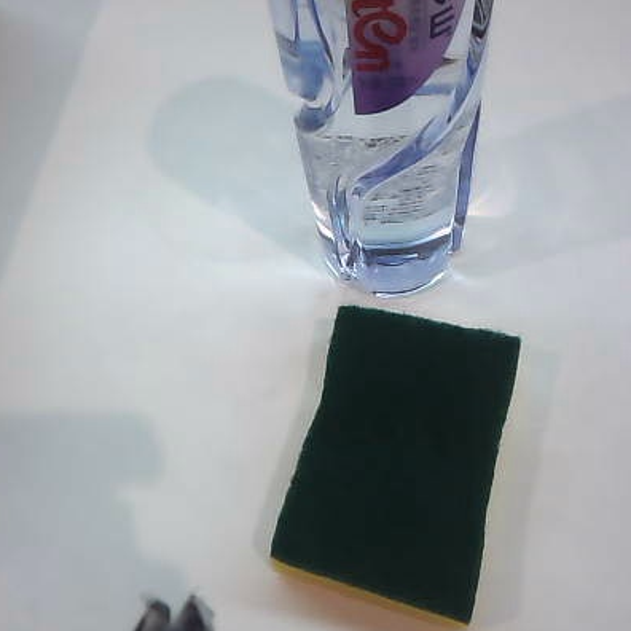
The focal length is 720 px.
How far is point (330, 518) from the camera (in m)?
0.253
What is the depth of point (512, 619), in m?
0.253
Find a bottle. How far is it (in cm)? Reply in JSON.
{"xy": [384, 125], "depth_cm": 20.9}
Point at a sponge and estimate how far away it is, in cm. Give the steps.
Pixel: (400, 458)
Opposite edges: (368, 592), (435, 323)
Size in pixels = sqrt((435 - 368)**2 + (592 - 323)**2) = 277 px
Physical size ~ 9.9 cm
Distance from the camera = focal length * physical size / size in pixels = 720 * 9.9 / 277 = 25.7 cm
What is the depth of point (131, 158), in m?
0.371
